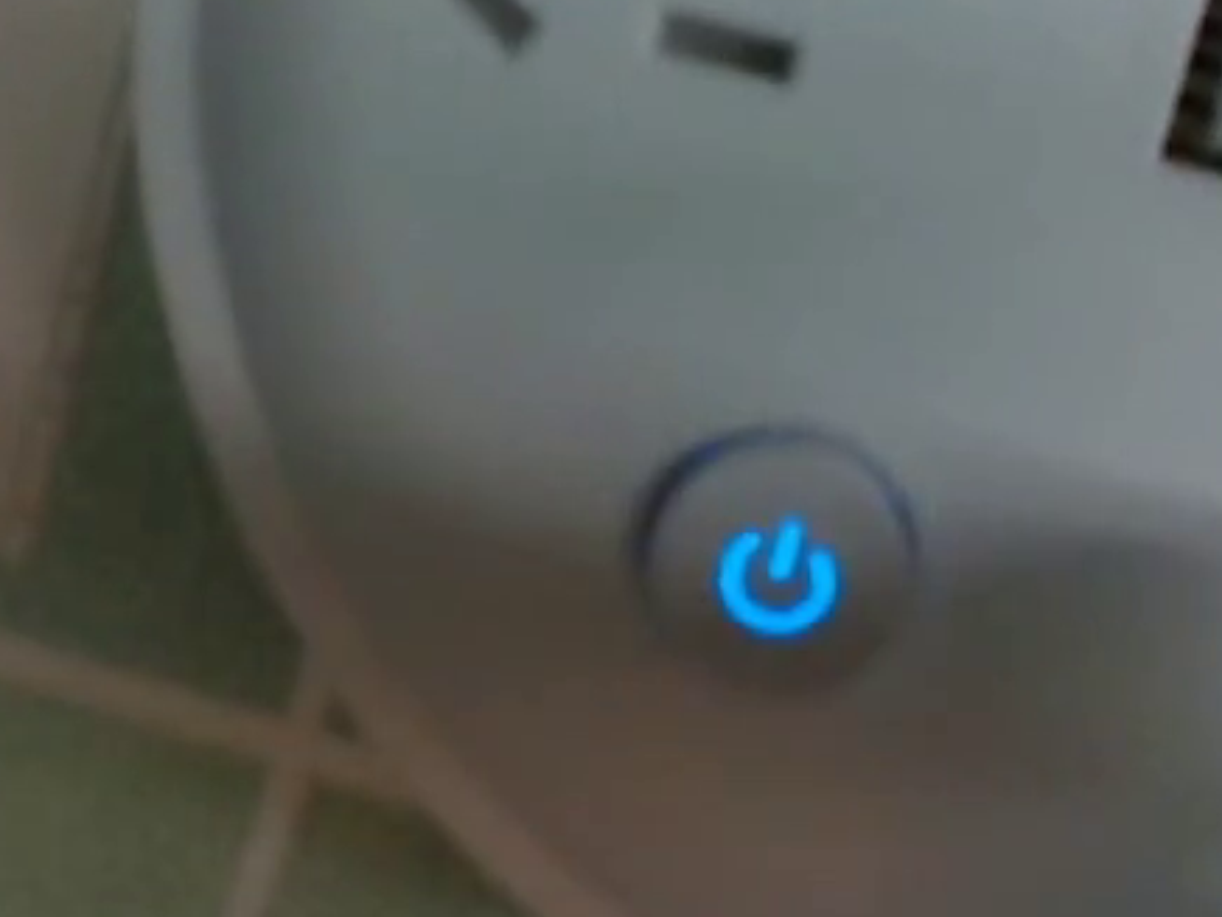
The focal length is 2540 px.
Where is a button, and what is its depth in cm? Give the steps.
Position in the image: (774, 508)
Endpoints: (640, 559), (915, 559)
Size in the image = 915 - 640 = 275 px
Actual size ≈ 1.6 cm
Depth = focal length * actual size / size in the image = 2540 * 1.6 / 275 = 14.8 cm
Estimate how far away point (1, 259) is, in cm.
17.5
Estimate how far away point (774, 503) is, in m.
0.144
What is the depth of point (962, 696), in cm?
14.6
